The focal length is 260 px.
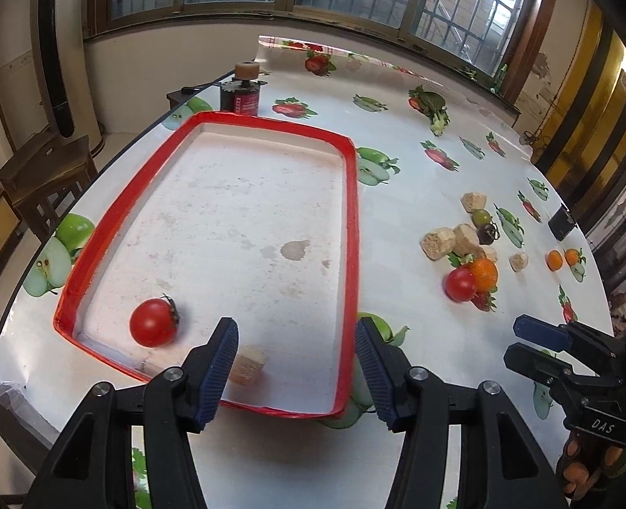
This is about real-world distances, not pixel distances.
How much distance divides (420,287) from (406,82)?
1.840 ft

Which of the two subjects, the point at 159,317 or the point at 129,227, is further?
the point at 129,227

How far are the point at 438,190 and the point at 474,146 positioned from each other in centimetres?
33.1

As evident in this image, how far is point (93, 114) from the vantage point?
114.1 cm

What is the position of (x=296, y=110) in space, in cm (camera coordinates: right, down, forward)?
(-2.4, -24.0, 38.9)

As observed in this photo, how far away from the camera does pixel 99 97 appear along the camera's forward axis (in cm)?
116.1

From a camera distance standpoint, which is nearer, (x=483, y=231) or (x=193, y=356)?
(x=193, y=356)

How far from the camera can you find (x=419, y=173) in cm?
34.9

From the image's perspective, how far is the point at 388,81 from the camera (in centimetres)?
52.5

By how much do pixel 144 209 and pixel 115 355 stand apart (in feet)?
0.459

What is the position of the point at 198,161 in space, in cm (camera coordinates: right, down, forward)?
(-12.9, -10.6, 26.3)

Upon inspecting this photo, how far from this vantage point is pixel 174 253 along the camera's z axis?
0.192 metres

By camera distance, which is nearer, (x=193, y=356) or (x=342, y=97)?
(x=193, y=356)

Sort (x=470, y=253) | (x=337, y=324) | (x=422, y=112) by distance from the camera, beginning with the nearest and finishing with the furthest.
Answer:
1. (x=337, y=324)
2. (x=470, y=253)
3. (x=422, y=112)

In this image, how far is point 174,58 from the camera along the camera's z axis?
1.040 metres

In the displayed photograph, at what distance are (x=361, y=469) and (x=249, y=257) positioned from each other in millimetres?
183

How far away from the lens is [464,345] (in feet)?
0.664

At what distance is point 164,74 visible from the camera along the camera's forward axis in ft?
3.677

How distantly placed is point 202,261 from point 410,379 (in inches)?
6.80

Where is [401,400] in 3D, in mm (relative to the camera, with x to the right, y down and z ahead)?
(29, 45, 70)

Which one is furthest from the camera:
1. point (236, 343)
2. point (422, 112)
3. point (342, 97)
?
point (422, 112)

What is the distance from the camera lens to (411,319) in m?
0.208
